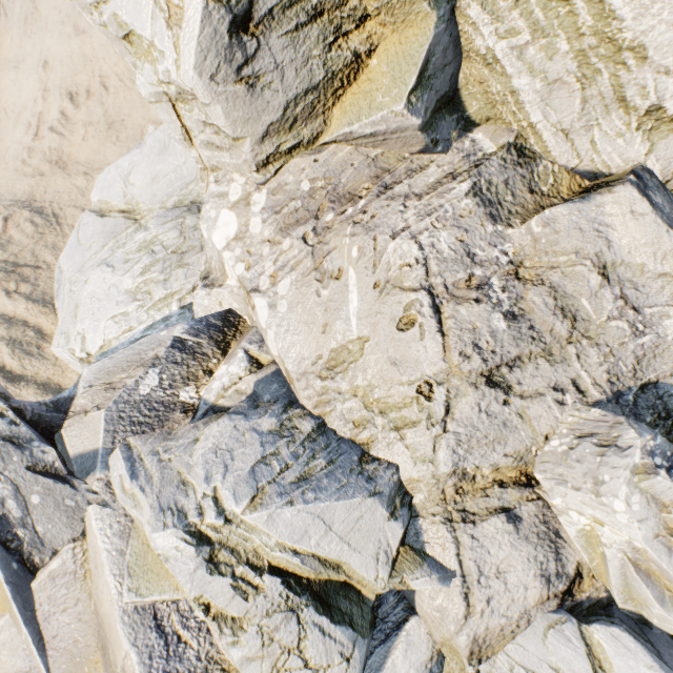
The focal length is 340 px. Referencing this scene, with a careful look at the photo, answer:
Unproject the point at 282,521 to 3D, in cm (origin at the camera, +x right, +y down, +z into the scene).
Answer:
(-101, 344, 627)

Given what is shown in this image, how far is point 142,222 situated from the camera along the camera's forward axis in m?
13.5

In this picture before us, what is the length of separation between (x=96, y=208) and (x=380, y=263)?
48.8 feet

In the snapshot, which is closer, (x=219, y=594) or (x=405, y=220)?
(x=219, y=594)

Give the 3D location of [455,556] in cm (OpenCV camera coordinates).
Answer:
(239, 441, 673)

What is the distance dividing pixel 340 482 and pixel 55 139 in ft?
110

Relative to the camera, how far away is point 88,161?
23.9 meters

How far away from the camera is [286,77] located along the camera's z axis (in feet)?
23.9

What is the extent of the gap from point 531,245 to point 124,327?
13.1 metres

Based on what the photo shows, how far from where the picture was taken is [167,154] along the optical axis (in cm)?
1382

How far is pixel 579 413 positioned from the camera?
6.99 meters

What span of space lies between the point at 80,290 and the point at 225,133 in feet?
34.3

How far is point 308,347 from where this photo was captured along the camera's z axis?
7945 millimetres

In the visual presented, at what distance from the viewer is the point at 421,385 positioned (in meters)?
7.12

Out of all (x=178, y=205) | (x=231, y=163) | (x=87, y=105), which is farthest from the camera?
(x=87, y=105)

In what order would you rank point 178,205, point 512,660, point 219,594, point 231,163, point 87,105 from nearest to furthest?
1. point 219,594
2. point 512,660
3. point 231,163
4. point 178,205
5. point 87,105

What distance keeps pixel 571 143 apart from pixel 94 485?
1331 centimetres

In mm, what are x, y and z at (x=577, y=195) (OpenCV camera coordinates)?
(5513, -3231, 7688)

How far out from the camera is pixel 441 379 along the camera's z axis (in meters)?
7.07

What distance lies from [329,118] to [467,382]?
23.2ft

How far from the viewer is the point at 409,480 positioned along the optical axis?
7.04 metres

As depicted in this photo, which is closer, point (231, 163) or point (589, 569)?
point (589, 569)
